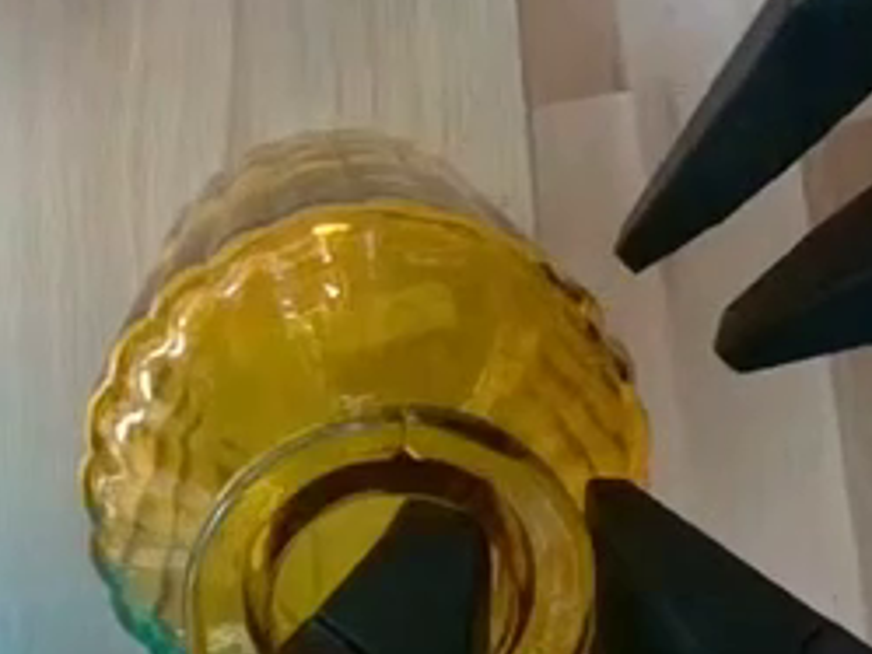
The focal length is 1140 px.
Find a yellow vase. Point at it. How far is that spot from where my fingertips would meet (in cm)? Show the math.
Where the fingertips would meet: pixel (550, 533), depth ≈ 11.0 cm
Yellow vase: pixel (362, 361), depth ≈ 10.2 cm
Ahead = object depth − fingertip depth = 10.2 − 11.0 = -0.8 cm
Right of the fingertips ≈ -1.7 cm
Down from the fingertips ≈ -1.7 cm
Straight-line distance = √(ahead² + right² + down²) = √((-0.8)² + (-1.7)² + (-1.7)²) = 2.5 cm
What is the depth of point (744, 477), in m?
0.330
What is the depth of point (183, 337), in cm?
10.5
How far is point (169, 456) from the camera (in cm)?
10.4
